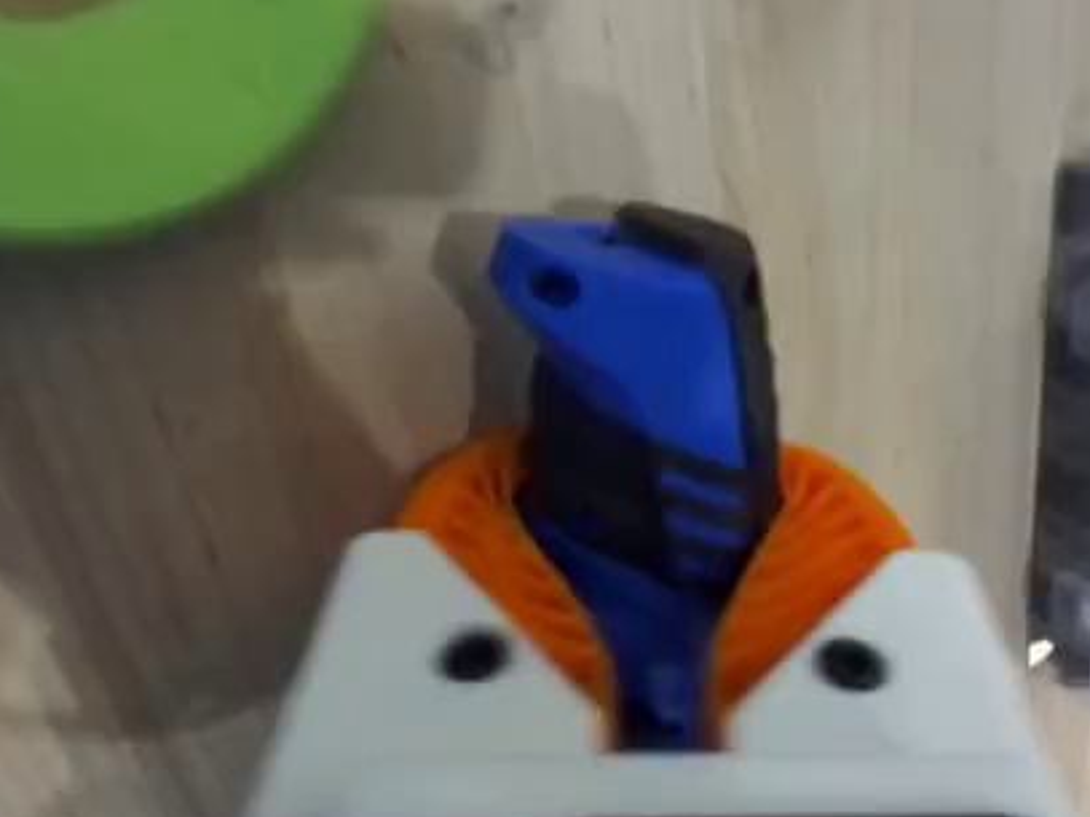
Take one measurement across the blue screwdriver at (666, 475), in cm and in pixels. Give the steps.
Physical size ~ 4.7 cm
Edges: (516, 495), (777, 461)
Size in the image = sqrt((777 - 516)**2 + (495 - 461)**2) = 263 px
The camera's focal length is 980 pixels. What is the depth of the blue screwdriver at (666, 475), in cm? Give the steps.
Depth = focal length * physical size / size in the image = 980 * 4.7 / 263 = 17.5 cm
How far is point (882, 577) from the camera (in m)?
0.146
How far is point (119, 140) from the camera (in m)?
0.118
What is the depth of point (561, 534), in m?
0.172
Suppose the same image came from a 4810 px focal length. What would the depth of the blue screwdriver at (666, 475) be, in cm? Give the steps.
Depth = focal length * physical size / size in the image = 4810 * 4.7 / 263 = 86.0 cm
